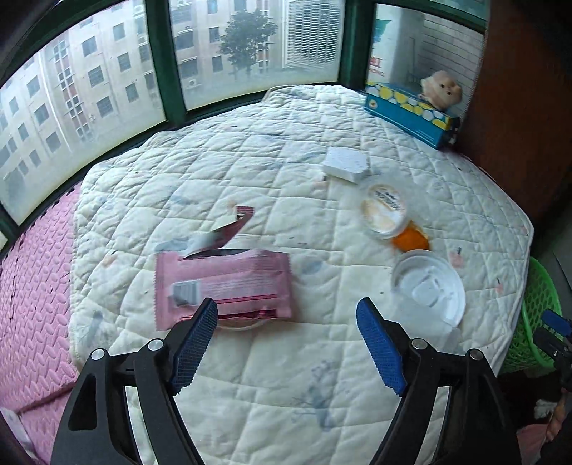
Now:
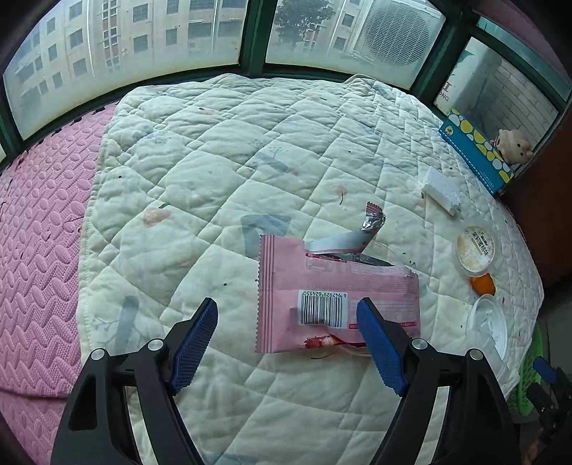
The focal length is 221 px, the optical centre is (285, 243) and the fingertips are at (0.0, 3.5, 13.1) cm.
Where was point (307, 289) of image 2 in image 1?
[177, 282]
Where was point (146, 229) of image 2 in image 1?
[104, 269]
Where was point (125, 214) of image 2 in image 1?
[93, 263]
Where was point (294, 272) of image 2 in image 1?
[172, 272]
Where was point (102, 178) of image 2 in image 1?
[77, 243]
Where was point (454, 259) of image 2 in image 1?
[363, 226]
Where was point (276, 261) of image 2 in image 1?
[164, 268]
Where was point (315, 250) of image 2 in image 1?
[185, 255]
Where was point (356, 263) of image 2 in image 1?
[214, 257]
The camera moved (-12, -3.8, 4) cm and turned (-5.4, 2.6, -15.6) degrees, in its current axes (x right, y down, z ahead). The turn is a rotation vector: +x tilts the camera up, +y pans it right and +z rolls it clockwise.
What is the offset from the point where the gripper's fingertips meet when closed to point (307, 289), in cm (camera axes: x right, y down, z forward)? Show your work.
Same point in image 1: (177, 282)
Lens distortion: too large to triangulate
Estimated depth: about 13.3 cm
Right of the camera = (x - centre x) * depth / focal length = (307 - 285) * 13.3 / 221 = 1.3 cm
Down from the camera = (y - centre y) * depth / focal length = (289 - 243) * 13.3 / 221 = 2.8 cm
Offset = (right, down, depth) - fingertips = (1.3, 2.8, 13.3) - (0.0, 3.5, 13.1) = (1.3, -0.7, 0.2) cm
Is that point where the fingertips would close? yes
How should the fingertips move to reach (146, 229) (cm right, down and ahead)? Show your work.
Same point in image 1: (104, 269)
Lens distortion: too large to triangulate
Estimated depth: about 15.8 cm
Right of the camera: about -11.6 cm
Down from the camera: about -1.2 cm
Offset = (right, down, depth) - fingertips = (-11.6, -1.2, 15.8) - (0.0, 3.5, 13.1) = (-11.6, -4.7, 2.7) cm
Is that point where the fingertips would close? no
